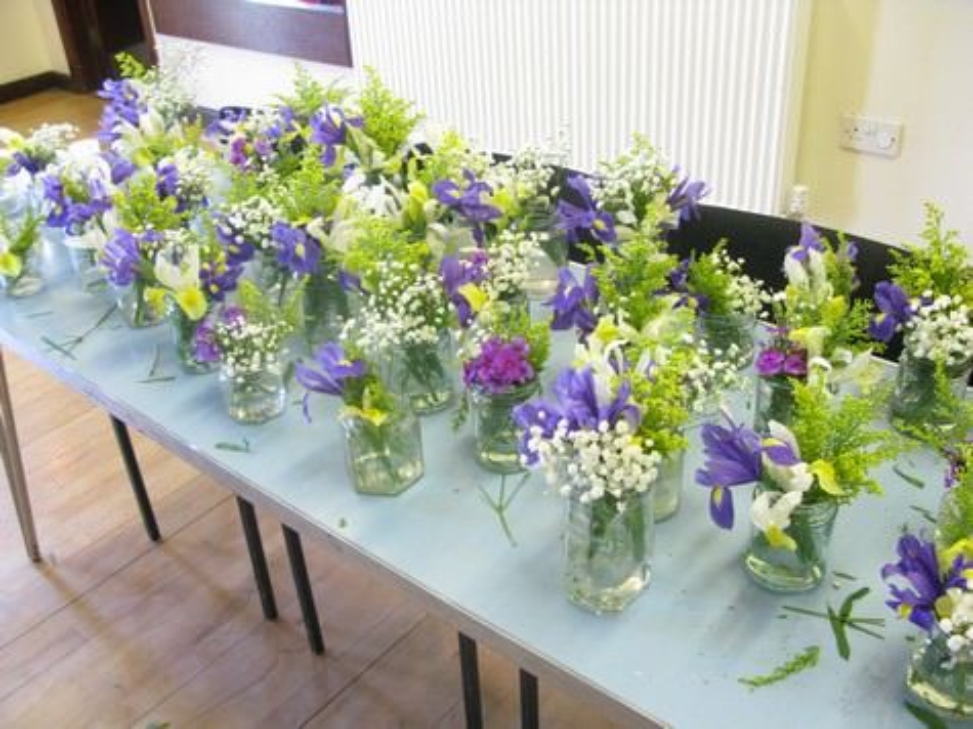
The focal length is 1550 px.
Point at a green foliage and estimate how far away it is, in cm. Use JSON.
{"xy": [842, 437], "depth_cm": 129.5}
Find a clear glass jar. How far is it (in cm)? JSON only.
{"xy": [609, 551], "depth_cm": 133.0}
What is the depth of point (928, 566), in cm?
121.2
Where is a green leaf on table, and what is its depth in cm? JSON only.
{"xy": [785, 668], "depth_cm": 126.1}
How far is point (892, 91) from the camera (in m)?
2.646
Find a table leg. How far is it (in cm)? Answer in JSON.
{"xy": [304, 590], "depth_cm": 205.6}
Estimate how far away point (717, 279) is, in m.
1.581
